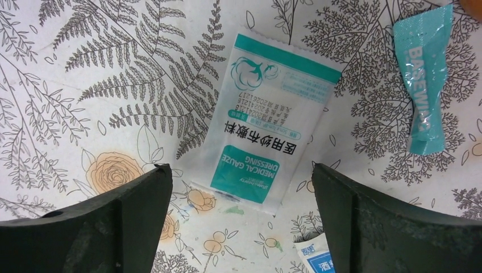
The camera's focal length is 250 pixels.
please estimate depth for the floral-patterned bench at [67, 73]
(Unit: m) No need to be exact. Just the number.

0.14

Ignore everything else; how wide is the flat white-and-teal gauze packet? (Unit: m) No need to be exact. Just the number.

0.06

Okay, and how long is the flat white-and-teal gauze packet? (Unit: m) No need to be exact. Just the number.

0.10

